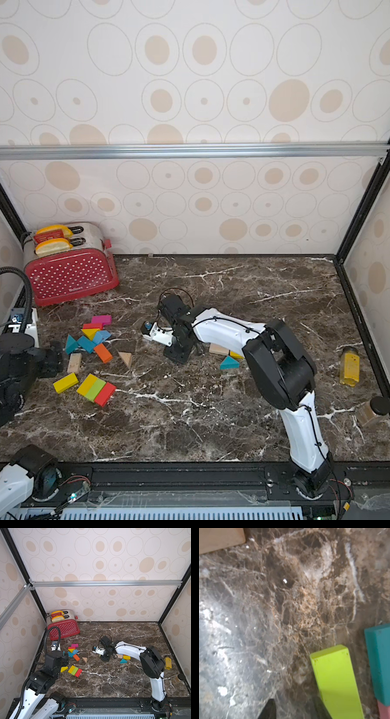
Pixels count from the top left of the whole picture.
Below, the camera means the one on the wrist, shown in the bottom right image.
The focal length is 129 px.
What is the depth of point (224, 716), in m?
0.117
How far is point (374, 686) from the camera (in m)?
0.117
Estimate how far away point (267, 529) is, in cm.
10.4
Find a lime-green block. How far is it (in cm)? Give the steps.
Location: (335, 686)
Endpoints: (319, 692), (356, 683)
Apparent span = √((356 − 319)² + (692 − 683)²) = 38 px
True span ≈ 3.1 cm
Depth = focal length × true span / apparent span = 129 × 3.1 / 38 = 10.5 cm
